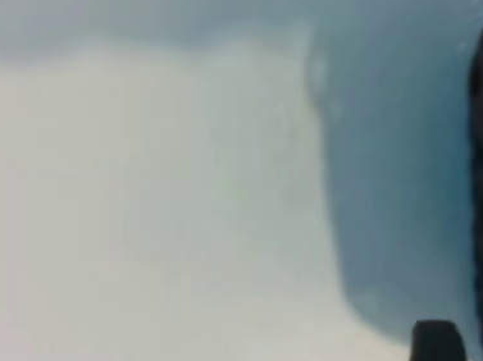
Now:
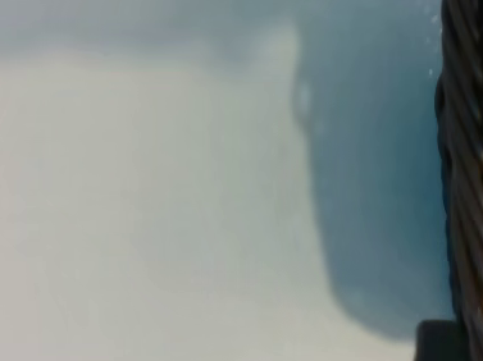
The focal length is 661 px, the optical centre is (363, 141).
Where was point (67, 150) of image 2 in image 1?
[43, 130]
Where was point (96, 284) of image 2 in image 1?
[79, 282]
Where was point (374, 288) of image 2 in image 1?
[389, 287]
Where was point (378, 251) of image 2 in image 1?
[395, 247]
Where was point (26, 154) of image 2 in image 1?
out of view
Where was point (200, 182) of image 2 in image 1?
[197, 168]
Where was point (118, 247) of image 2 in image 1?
[103, 241]
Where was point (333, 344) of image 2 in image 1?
[342, 348]
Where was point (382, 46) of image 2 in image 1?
[407, 15]
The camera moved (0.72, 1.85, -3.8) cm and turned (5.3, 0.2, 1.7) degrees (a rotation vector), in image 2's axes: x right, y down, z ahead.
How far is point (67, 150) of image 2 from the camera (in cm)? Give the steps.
Same point in image 1: (43, 130)
Lens distortion: small
Corrected for the turn = (43, 130) rotated by (-5.3, -0.2, -1.7) degrees = (40, 201)
Disparity in y = 201 - 150 = 51 px
Pixels from centre = 201 - 141 = 60 px
Depth = (focal length * move down - pixels from centre * move ahead) / disparity = (661 * 1.85 - 60 * (-3.8)) / 51 = (1222.85 - (-228)) / 51 = 1450.85 / 51 = 28.4 cm
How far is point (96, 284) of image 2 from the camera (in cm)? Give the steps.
Same point in image 1: (79, 282)
Lens distortion: small
Corrected for the turn = (79, 282) rotated by (-5.3, -0.2, -1.7) degrees = (74, 356)
Disparity in y = 356 - 284 = 72 px
Pixels from centre = 356 - 141 = 215 px
Depth = (focal length * move down - pixels from centre * move ahead) / disparity = (661 * 1.85 - 215 * (-3.8)) / 72 = (1222.85 - (-817)) / 72 = 2039.85 / 72 = 28.3 cm
